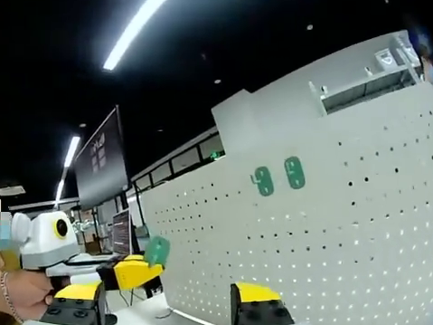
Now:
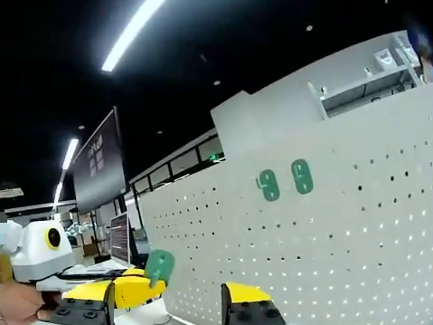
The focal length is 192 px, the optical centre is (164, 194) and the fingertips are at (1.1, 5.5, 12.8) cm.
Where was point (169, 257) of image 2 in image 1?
[165, 243]
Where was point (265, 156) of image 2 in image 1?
[259, 153]
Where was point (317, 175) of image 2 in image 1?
[309, 171]
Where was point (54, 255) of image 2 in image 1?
[62, 244]
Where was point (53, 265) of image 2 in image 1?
[61, 253]
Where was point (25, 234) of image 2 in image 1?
[35, 224]
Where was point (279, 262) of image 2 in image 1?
[274, 254]
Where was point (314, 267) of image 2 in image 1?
[307, 259]
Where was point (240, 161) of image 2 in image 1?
[235, 158]
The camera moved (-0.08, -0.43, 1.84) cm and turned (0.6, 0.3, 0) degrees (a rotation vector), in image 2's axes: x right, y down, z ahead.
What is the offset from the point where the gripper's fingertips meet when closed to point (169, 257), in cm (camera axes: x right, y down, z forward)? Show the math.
Match in image 1: (165, 243)
Lens distortion: too large to triangulate
Depth ~ 16.4 cm
Right of the camera ~ 0.5 cm
Down from the camera ~ 5.6 cm
Offset = (right, down, depth) - fingertips = (0.5, 5.6, 16.4) - (1.1, 5.5, 12.8) = (-0.6, 0.1, 3.6) cm
Between the fingers? no
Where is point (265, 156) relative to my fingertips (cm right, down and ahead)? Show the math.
Match in image 1: (259, 153)
Lens distortion: too large to triangulate
Depth ~ 24.2 cm
Right of the camera ~ 14.3 cm
Down from the camera ~ -5.5 cm
Offset = (right, down, depth) - fingertips = (14.3, -5.5, 24.2) - (1.1, 5.5, 12.8) = (13.2, -11.0, 11.4) cm
Between the fingers? no
